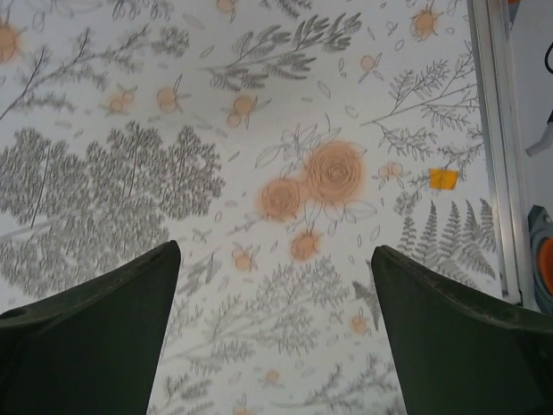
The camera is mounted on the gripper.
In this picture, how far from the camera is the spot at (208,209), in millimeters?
around 237 millimeters
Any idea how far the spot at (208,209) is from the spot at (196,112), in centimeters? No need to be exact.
around 6 centimeters
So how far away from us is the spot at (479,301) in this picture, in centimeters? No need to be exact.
around 8 centimeters
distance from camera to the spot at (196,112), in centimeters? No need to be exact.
around 22 centimeters
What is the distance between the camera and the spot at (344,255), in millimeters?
around 263 millimeters
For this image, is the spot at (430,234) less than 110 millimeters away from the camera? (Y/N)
N
